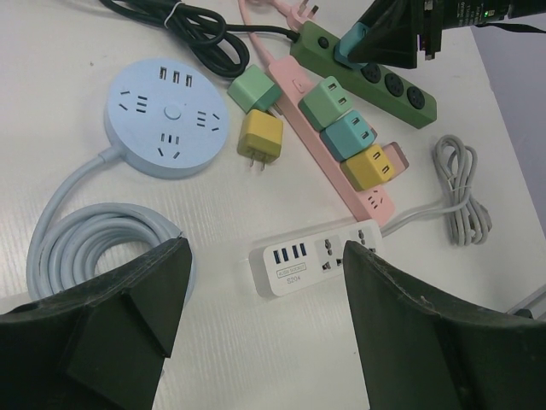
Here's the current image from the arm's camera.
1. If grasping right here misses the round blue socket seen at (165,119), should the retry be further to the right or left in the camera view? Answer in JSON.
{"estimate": "left"}
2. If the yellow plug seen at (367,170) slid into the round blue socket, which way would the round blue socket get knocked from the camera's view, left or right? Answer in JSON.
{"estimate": "left"}
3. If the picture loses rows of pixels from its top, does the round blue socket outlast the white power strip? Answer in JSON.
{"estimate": "no"}
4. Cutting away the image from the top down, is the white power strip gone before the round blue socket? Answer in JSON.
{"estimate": "no"}
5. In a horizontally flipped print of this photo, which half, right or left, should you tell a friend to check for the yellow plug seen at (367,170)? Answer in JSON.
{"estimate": "left"}
